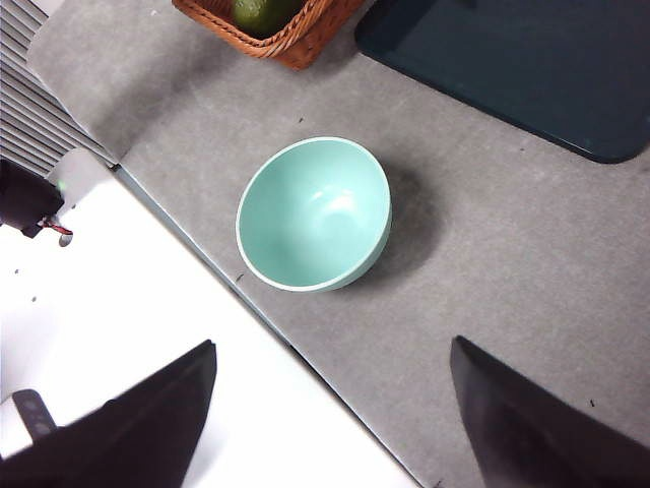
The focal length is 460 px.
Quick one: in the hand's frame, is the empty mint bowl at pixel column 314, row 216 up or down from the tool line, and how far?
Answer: Down 4.6 centimeters
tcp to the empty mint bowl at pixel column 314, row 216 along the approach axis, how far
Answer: About 26.1 centimeters
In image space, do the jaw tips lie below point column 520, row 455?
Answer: No
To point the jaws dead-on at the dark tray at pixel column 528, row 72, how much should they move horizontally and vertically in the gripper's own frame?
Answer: Right 15.3 centimeters; up 6.6 centimeters
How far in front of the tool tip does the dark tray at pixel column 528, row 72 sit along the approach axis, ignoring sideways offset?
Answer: About 27.9 centimeters
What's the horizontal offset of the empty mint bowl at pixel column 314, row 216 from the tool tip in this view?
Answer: Left 1.6 centimeters
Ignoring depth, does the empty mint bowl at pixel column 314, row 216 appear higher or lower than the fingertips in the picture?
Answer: Higher
